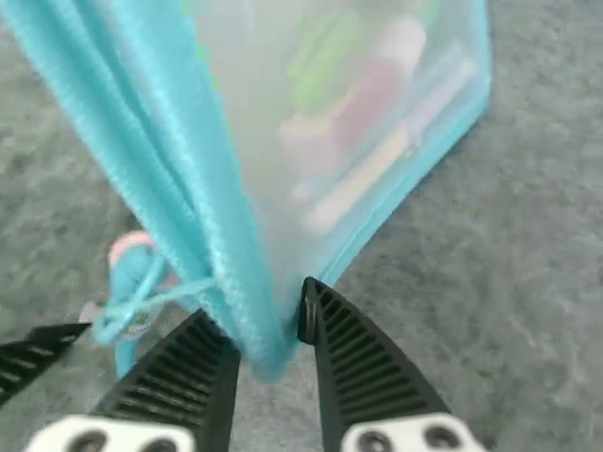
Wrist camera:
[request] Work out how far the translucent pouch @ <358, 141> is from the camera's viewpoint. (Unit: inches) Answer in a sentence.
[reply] The camera is 7.1 inches from the translucent pouch @ <358, 141>.
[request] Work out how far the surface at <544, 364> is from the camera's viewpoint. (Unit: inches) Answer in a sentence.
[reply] The camera is 8.3 inches from the surface at <544, 364>.
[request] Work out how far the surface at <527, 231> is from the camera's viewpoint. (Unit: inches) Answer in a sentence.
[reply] The camera is 8.8 inches from the surface at <527, 231>.
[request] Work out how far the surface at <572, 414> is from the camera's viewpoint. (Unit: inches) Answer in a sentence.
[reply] The camera is 8.2 inches from the surface at <572, 414>.
